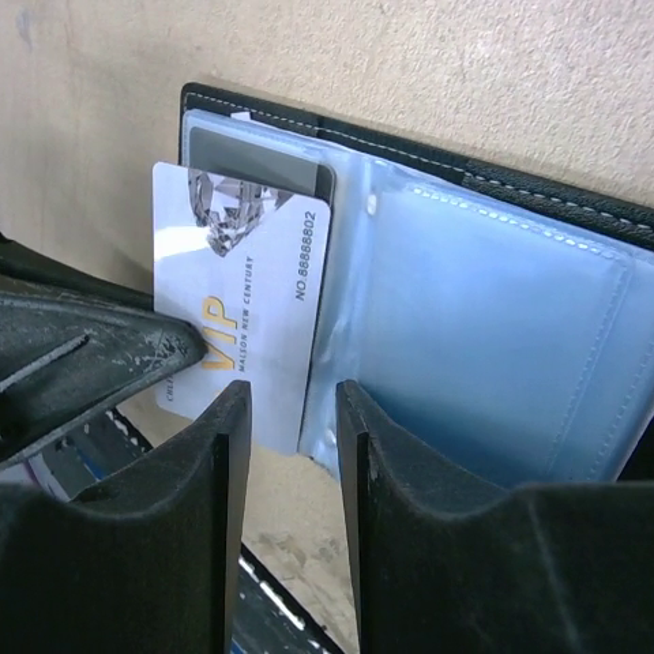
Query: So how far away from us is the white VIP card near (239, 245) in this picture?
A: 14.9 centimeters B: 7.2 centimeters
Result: A
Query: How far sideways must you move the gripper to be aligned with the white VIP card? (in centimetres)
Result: Left 1.5 centimeters
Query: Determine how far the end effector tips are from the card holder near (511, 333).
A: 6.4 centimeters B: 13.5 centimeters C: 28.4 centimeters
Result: A
